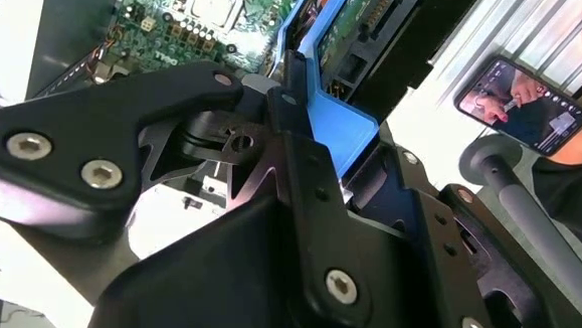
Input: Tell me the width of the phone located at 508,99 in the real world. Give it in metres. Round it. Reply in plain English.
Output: The phone located at 508,99 is approximately 0.08 m in width.
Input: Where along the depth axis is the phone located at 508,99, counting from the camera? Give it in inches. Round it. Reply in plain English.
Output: From the lens, the phone located at 508,99 is about 19 in away.
